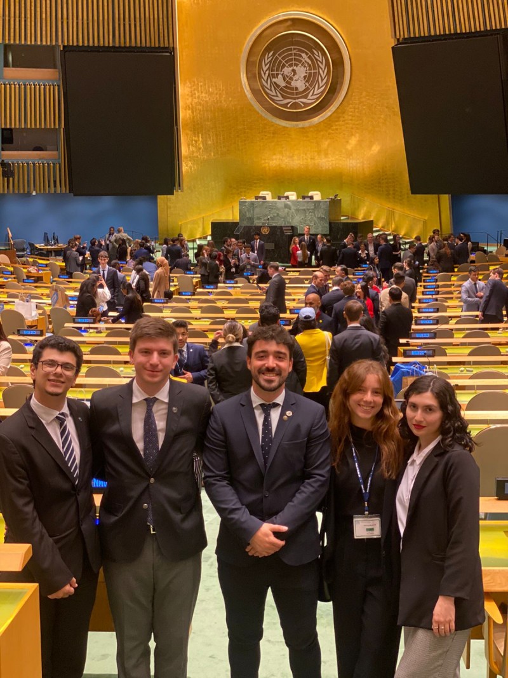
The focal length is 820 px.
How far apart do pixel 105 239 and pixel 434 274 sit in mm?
9889

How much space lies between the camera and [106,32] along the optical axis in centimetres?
2194

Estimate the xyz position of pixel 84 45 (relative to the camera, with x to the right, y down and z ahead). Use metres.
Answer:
(-4.56, -7.91, 21.98)

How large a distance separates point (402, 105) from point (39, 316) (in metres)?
12.4

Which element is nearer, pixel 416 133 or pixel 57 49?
pixel 416 133

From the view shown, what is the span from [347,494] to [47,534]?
3.52 ft

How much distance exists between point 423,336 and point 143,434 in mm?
6669

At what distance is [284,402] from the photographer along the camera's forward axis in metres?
3.11

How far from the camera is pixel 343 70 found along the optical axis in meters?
26.4

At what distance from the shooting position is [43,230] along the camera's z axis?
26141 millimetres

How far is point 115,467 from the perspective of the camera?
300cm

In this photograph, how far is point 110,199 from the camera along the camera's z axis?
2647 centimetres

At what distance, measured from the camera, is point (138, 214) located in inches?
1058

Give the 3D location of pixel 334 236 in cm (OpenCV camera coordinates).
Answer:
(234, -298, 2373)

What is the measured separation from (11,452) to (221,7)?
25480mm

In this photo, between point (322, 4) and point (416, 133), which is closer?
point (416, 133)

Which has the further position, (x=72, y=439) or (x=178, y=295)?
(x=178, y=295)

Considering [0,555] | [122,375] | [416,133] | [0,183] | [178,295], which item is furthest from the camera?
[0,183]

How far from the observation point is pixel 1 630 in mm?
2330

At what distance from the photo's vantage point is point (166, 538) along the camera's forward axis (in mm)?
3010

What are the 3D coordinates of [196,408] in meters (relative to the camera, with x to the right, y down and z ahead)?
(-0.22, 0.26, 3.09)

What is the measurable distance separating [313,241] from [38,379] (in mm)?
18581

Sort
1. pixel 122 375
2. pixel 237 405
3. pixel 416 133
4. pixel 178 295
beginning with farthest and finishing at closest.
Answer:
pixel 416 133
pixel 178 295
pixel 122 375
pixel 237 405
